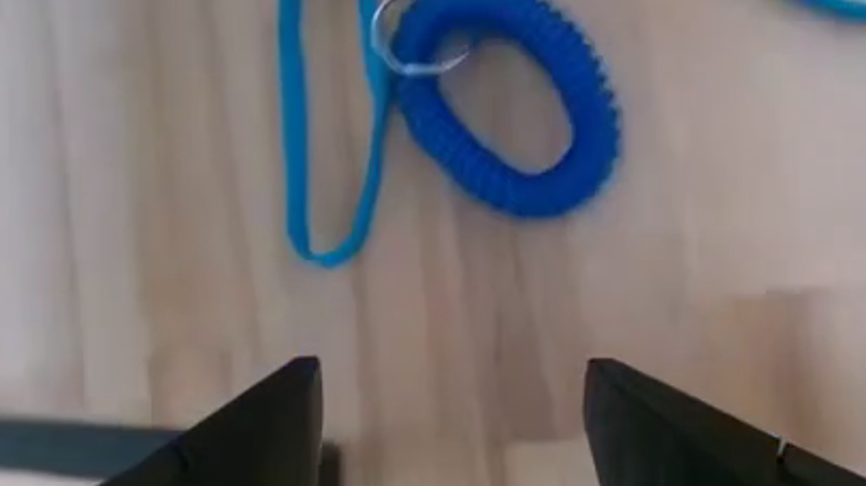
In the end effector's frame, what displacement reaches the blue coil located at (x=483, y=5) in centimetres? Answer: right 0.9 cm, up 5.9 cm, forward 6.4 cm
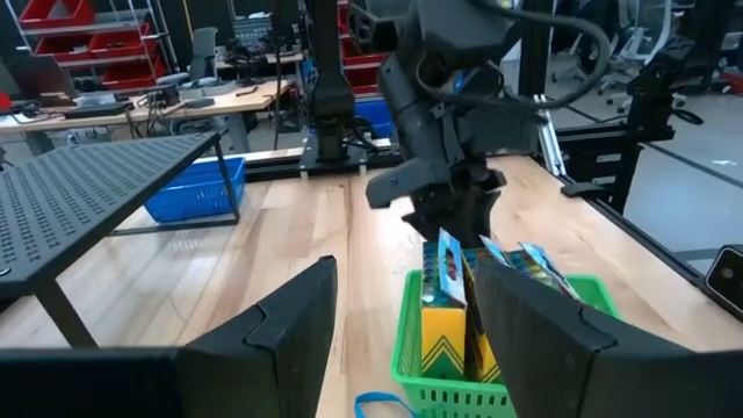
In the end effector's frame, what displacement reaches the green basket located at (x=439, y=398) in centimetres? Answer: right 3.0 cm, down 13.2 cm, forward 8.1 cm
